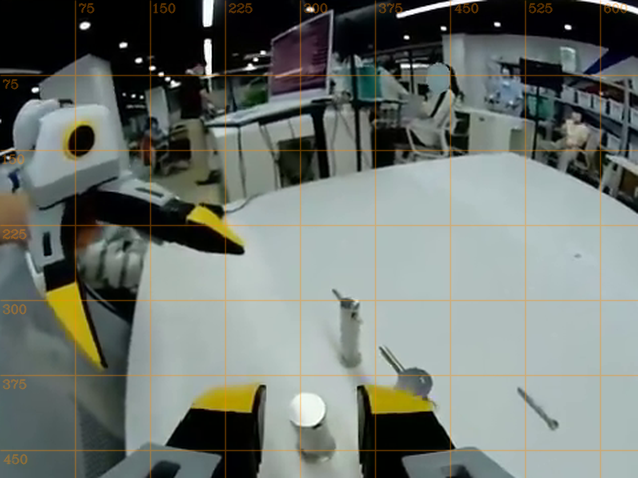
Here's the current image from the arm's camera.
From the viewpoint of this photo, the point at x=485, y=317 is 234 millimeters away.
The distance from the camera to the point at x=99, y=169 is 158 millimeters.
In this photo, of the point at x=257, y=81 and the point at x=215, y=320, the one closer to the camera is the point at x=215, y=320.
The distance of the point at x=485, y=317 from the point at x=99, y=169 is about 357 millimeters.
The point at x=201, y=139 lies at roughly 3322 millimeters from the camera.
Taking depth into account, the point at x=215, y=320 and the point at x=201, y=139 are 3654 millimeters apart.
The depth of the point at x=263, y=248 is 382 millimeters.
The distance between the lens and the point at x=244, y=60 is 4496 millimeters.
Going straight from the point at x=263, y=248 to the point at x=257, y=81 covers 5354 millimeters.
